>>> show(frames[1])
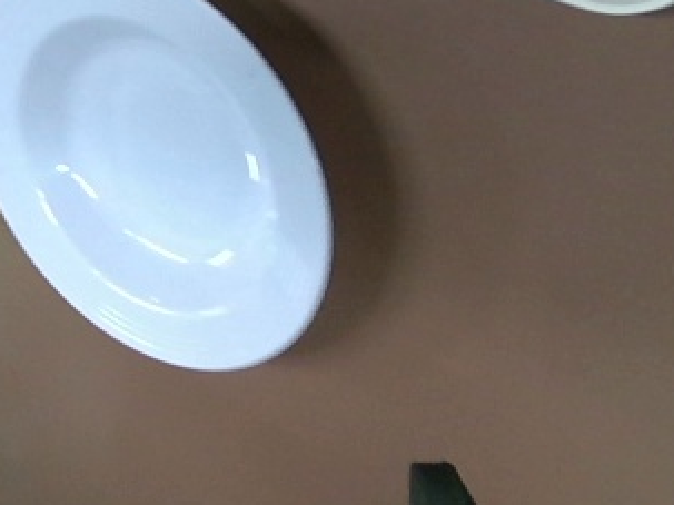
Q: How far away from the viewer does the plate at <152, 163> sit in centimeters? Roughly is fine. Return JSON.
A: {"answer_cm": 43}
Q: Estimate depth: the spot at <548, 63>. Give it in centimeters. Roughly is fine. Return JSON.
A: {"answer_cm": 32}
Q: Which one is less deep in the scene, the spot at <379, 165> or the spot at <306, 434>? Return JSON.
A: {"answer": "spot at <379, 165>"}
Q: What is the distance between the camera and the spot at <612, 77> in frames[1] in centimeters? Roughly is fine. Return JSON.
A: {"answer_cm": 32}
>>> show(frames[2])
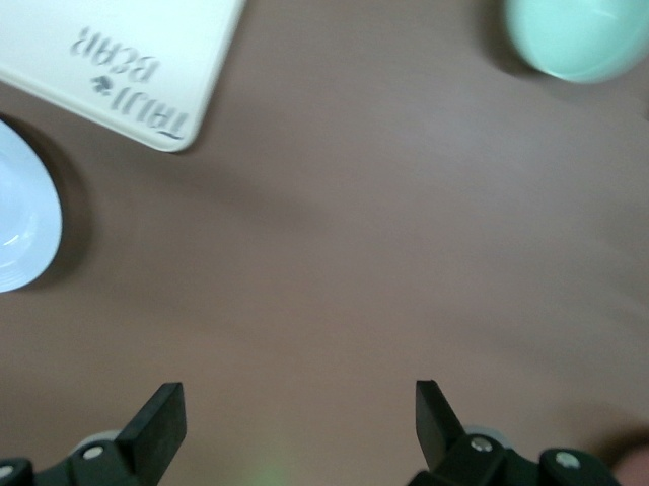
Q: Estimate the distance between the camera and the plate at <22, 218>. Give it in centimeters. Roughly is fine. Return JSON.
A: {"answer_cm": 45}
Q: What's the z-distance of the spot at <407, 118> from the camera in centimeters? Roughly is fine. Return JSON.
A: {"answer_cm": 43}
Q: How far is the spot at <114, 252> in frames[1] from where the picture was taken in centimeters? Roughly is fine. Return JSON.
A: {"answer_cm": 46}
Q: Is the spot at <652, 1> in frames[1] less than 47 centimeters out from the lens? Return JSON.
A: {"answer": true}
